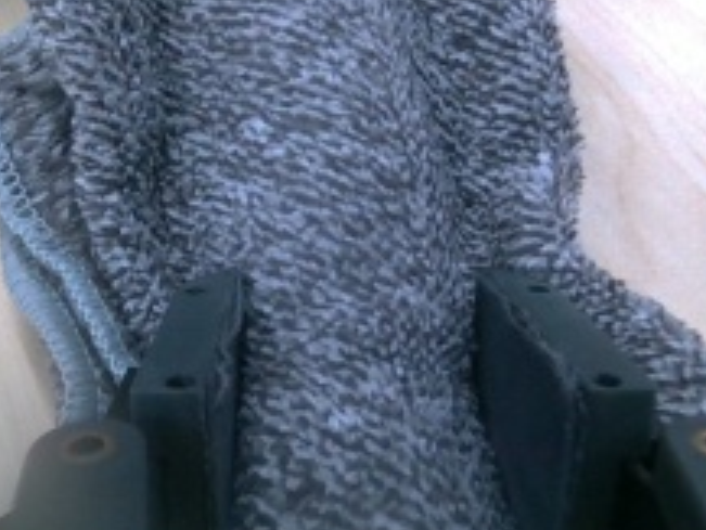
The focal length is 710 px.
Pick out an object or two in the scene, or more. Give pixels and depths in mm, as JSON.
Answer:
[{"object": "grey cloth", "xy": [310, 141], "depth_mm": 103}]

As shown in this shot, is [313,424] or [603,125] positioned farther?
[603,125]

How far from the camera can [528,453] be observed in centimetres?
8.0

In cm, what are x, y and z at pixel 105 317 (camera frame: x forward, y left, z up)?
(10.1, 3.6, -0.8)

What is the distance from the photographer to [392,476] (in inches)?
3.30

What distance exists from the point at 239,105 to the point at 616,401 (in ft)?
0.226

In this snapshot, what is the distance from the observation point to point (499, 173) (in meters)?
0.111

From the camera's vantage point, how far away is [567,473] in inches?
2.83

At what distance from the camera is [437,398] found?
9.2 cm

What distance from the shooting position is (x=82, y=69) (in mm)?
107

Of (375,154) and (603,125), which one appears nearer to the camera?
(375,154)

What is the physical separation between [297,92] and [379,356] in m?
0.042

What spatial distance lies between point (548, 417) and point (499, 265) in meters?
0.033

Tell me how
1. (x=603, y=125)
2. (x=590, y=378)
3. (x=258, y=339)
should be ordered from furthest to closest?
(x=603, y=125), (x=258, y=339), (x=590, y=378)

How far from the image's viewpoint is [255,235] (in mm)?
100

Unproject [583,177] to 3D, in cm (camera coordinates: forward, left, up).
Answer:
(13.8, -4.3, 1.7)

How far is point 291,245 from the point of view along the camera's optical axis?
98 mm

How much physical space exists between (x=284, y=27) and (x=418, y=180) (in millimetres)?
33
